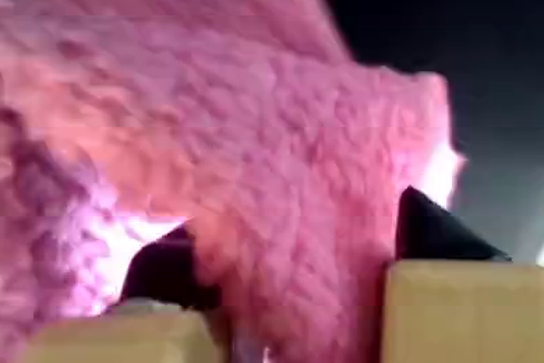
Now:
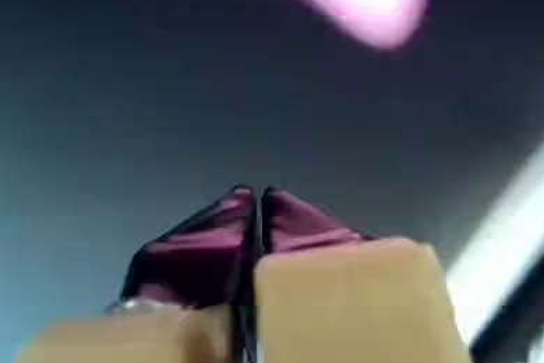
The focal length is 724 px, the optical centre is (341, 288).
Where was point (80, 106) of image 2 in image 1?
out of view
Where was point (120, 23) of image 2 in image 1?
out of view
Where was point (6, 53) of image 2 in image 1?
out of view
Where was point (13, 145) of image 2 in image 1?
out of view
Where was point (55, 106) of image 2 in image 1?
out of view
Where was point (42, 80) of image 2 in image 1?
out of view
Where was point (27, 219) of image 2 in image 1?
out of view
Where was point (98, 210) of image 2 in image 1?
out of view
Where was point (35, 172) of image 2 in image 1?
out of view
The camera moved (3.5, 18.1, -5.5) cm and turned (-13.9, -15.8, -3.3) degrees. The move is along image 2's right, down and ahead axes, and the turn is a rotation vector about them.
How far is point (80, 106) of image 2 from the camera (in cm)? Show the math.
Same point in image 1: out of view, so can't triangulate
Depth by eye ~ 30.2 cm
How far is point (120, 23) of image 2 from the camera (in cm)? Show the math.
Same point in image 1: out of view, so can't triangulate
Depth by eye ~ 29.5 cm
